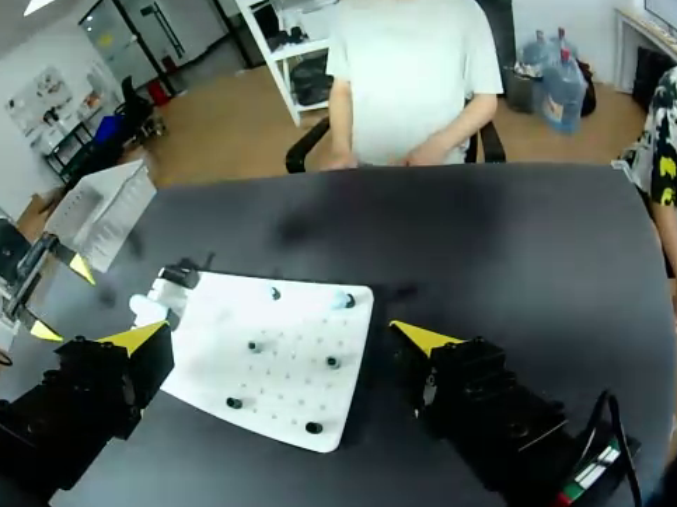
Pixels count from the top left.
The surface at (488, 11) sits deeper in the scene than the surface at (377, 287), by 92.8 centimetres.
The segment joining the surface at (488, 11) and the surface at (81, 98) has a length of 495.4 centimetres.
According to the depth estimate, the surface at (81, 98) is 263.5 centimetres from the camera.
